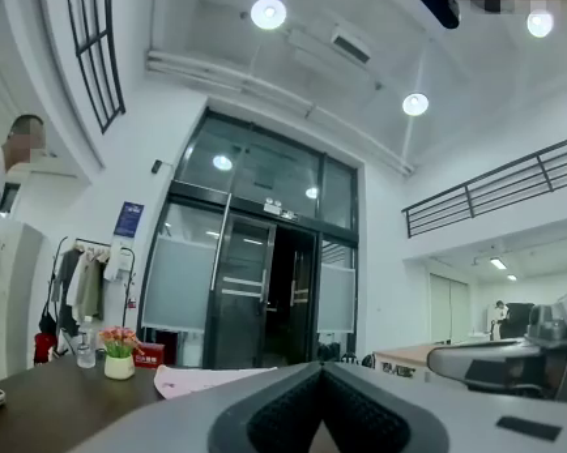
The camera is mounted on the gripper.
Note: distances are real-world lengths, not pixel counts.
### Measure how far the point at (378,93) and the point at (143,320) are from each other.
Approx. 5.77 m

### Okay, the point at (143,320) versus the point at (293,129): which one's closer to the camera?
The point at (143,320)

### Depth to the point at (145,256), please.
Approx. 2.39 m

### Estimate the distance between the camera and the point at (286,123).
Approx. 3.85 m

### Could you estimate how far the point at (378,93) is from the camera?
Approx. 3.66 m

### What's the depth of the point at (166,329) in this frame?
Approx. 2.30 m

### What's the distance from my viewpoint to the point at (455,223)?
Approx. 2.98 m

